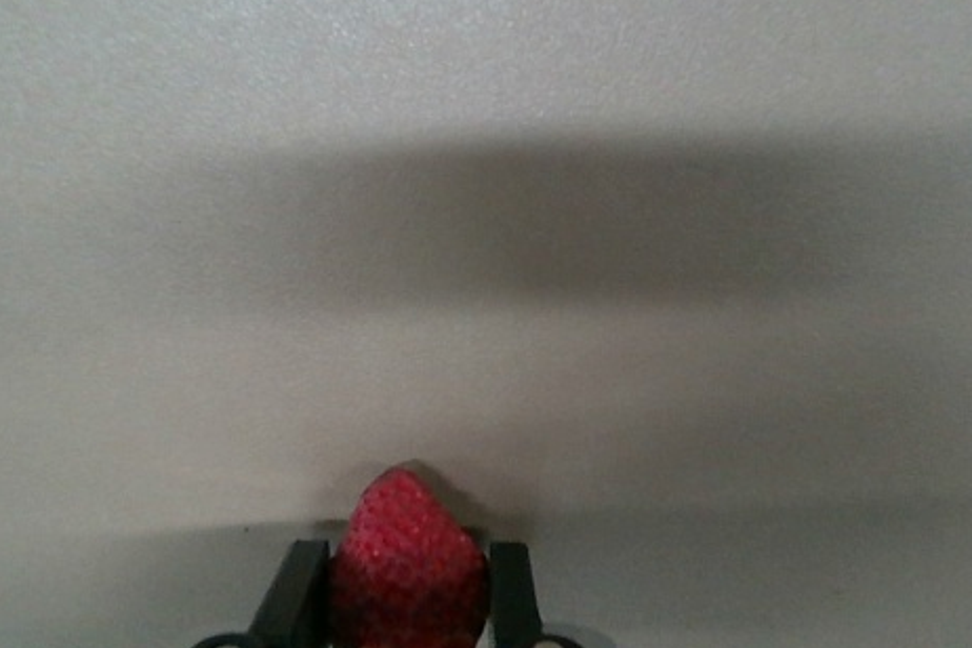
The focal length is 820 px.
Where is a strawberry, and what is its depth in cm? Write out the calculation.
Location: (405, 585)
Edges: (329, 581), (487, 581)
Size in pixels = 487 - 329 = 158 px
Real size ≈ 2.8 cm
Distance = focal length * real size / size in pixels = 820 * 2.8 / 158 = 14.5 cm
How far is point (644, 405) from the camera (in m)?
0.152
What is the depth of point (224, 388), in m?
0.156
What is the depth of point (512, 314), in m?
0.149
